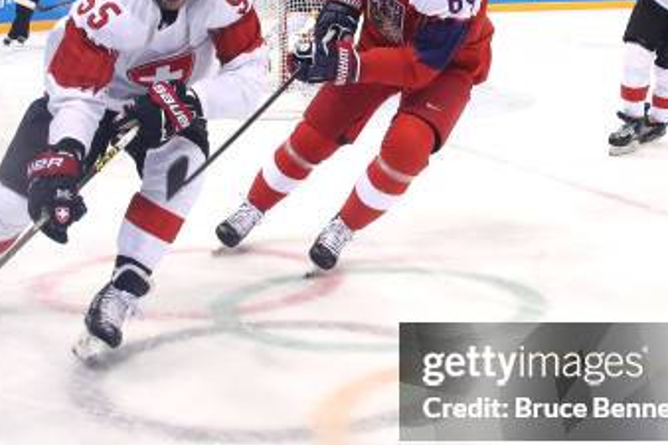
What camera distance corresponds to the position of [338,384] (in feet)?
8.34

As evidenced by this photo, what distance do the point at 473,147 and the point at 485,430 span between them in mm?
3353

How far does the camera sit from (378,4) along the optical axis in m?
3.58

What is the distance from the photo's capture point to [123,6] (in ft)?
8.30

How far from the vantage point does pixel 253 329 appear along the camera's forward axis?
9.53ft

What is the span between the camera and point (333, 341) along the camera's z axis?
2821 millimetres

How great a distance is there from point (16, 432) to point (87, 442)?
0.14 meters

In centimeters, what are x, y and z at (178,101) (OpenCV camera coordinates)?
(-30, -23, 245)

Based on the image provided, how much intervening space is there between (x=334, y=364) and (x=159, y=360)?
0.37m

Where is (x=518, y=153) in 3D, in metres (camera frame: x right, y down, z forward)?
(0.78, -0.29, 5.41)

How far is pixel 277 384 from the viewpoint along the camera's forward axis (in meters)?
2.53

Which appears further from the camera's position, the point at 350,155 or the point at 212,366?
the point at 350,155

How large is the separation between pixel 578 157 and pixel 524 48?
518 cm

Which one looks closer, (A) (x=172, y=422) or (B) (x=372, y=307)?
(A) (x=172, y=422)

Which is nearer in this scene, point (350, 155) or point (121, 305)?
point (121, 305)

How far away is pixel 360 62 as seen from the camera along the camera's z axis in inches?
129

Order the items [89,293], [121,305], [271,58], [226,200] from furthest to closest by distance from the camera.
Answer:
1. [271,58]
2. [226,200]
3. [89,293]
4. [121,305]

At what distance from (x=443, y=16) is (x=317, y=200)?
117cm

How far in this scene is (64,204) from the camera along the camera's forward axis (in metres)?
2.30

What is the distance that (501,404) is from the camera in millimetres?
2395

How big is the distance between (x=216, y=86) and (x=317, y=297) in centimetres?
77

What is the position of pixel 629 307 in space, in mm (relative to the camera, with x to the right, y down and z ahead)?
(712, 205, 3105)

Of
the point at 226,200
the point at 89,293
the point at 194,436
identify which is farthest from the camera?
the point at 226,200
